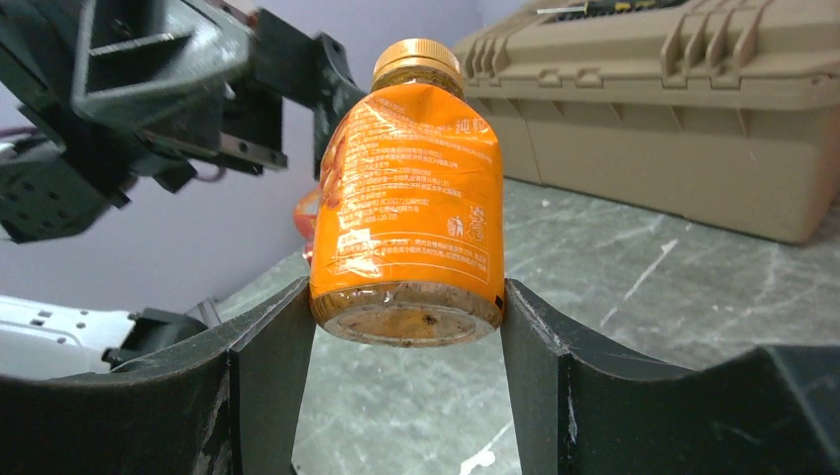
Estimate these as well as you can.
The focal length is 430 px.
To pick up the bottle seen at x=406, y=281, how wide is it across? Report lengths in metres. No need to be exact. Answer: The bottle seen at x=406, y=281 is approximately 0.06 meters in width.
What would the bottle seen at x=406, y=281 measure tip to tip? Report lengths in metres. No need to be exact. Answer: The longest measurement of the bottle seen at x=406, y=281 is around 0.12 meters.
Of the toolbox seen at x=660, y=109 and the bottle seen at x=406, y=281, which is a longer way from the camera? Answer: Between the toolbox seen at x=660, y=109 and the bottle seen at x=406, y=281, the greater distance from the camera belongs to the toolbox.
